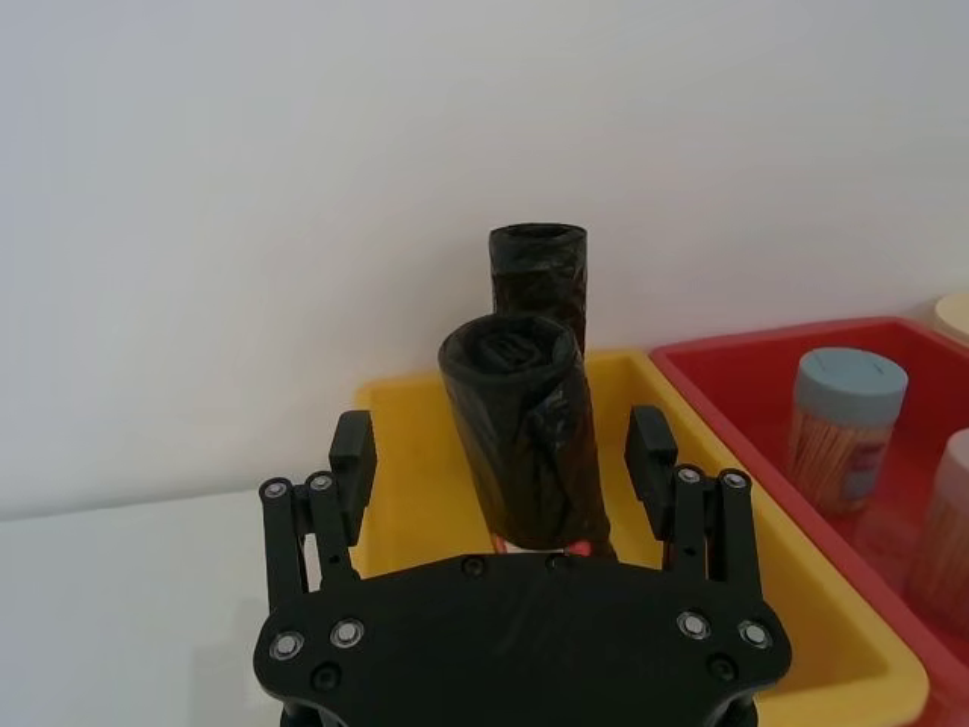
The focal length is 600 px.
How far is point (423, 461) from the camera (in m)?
0.352
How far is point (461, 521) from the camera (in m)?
0.330
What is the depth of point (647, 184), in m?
0.349
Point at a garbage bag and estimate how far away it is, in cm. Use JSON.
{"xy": [524, 415], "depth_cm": 16.0}
